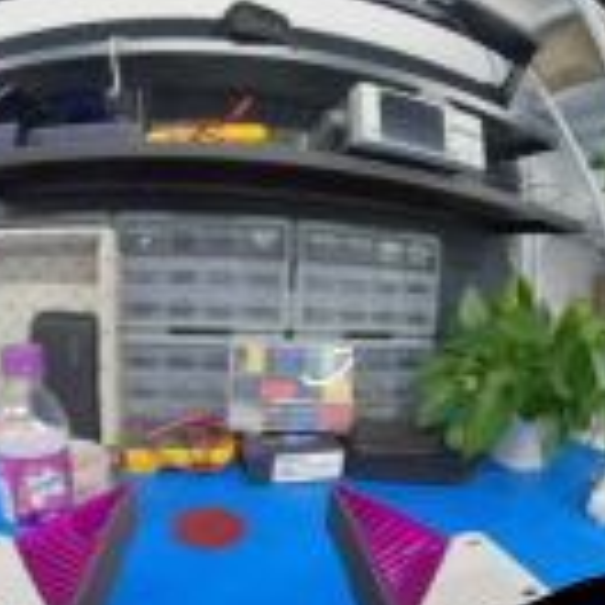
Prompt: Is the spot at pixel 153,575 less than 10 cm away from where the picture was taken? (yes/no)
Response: no

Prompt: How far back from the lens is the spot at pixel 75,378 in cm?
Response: Depth: 47.7 cm.

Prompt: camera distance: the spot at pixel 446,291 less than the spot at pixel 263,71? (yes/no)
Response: no

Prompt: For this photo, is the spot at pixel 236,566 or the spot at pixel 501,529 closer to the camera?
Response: The spot at pixel 236,566 is nearer the lens.

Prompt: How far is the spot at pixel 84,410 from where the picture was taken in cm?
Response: The spot at pixel 84,410 sits about 48.3 cm away.

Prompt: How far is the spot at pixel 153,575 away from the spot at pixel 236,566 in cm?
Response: They're about 8.4 cm apart.

